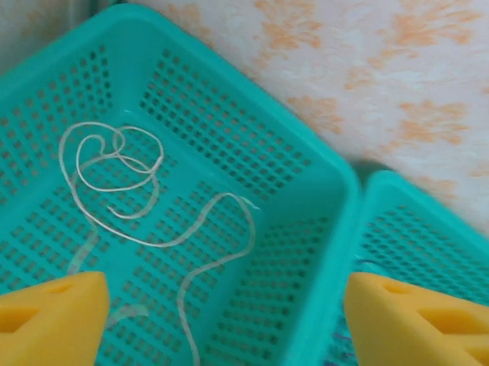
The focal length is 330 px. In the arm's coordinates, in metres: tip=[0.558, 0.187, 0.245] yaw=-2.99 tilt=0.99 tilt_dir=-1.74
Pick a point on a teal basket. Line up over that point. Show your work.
Teal basket: at (127, 68)
Going straight down, the gripper lands at: (115, 316)
Offset right in the picture ≈ -0.027 m, ignoring height (the point only appears right of the landing spot because of the viewpoint)
Offset up in the picture ≈ 0.202 m
Picture right, in the arm's axes = (cos(yaw), sin(yaw)) = (cos(-2.99), sin(-2.99)) = (-0.989, -0.151)
Picture up, in the arm's axes = (-sin(yaw), cos(yaw)) = (0.151, -0.989)
Move = offset right × picture right + offset up × picture up = -0.027 × (-0.989, -0.151) + 0.202 × (0.151, -0.989) = (0.057, -0.196) m
New position = tip + move = (0.558, 0.187) + (0.057, -0.196) = (0.615, -0.009) m
Distance to move = √(0.057² + (-0.196)²) = 0.204 m
Already lined up (within 0.02 m)? 0.204 ≥ 0.02, so no
